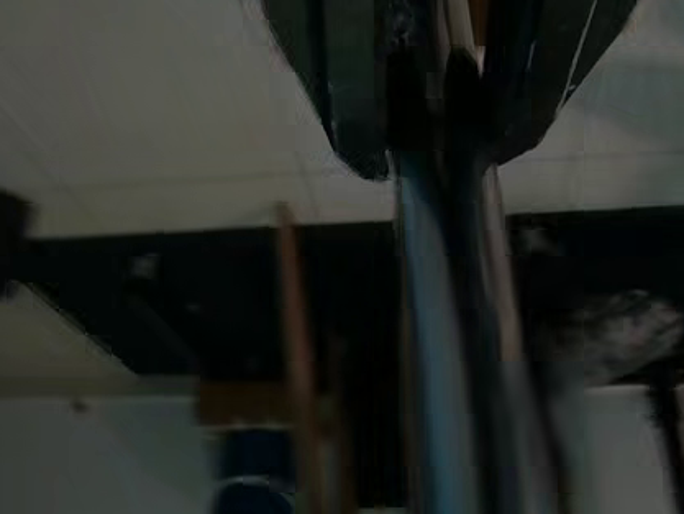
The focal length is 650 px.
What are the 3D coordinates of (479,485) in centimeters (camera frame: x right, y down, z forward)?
(1.5, 2.5, 7.2)

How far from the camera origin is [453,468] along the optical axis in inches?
2.89

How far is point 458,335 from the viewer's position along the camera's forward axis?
0.260 feet

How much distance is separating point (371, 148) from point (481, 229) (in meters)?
0.018

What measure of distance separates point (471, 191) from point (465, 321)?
0.017m

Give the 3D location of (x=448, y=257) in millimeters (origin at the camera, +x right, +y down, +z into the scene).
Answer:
(13, 0, 81)

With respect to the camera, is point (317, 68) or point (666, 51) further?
point (666, 51)

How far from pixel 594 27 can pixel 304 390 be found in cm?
118.6

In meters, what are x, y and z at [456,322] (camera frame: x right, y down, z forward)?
(0.014, 0.008, 0.080)

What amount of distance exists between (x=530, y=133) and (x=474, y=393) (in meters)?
0.046

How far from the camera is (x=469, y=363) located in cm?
7.8

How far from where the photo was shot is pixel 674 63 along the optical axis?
1.012m

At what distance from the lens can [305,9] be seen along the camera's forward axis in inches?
2.66

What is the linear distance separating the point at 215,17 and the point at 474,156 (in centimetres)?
99.4

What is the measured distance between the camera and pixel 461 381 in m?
0.077

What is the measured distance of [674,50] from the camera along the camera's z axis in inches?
38.93

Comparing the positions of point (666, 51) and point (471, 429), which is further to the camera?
point (666, 51)

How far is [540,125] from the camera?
102 millimetres

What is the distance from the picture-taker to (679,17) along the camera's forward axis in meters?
0.937

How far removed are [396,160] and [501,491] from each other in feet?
0.143
